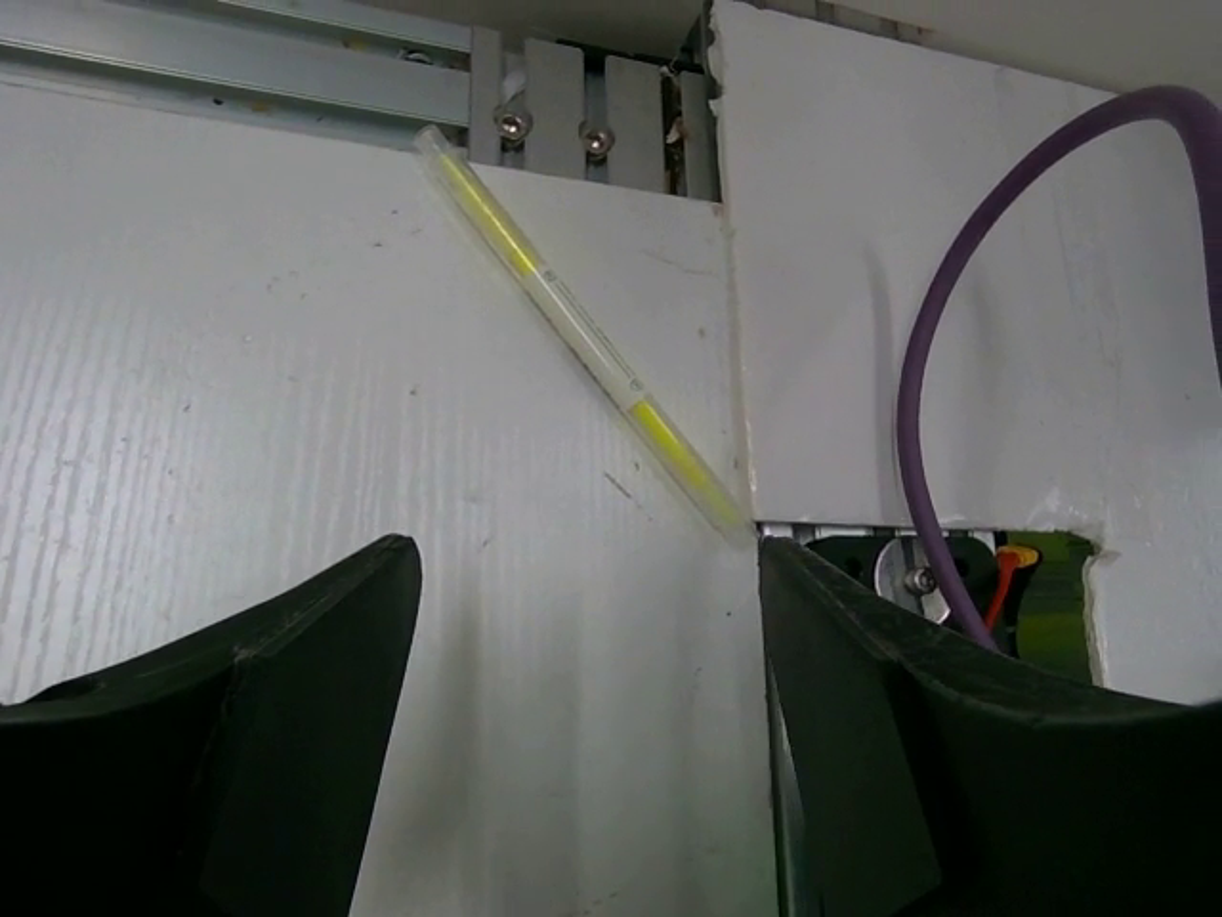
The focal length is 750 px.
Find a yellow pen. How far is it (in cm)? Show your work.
Position in the image: (443, 163)
Endpoints: (418, 132), (746, 538)
Size in the image = √((746 − 418)² + (538 − 132)²) = 522 px
Actual size ≈ 14.8 cm
Distance from the camera = focal length × actual size ÷ size in the image = 750 × 14.8 ÷ 522 = 21.3 cm
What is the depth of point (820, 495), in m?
0.225
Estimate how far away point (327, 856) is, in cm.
10.1
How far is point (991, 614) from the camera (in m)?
0.234
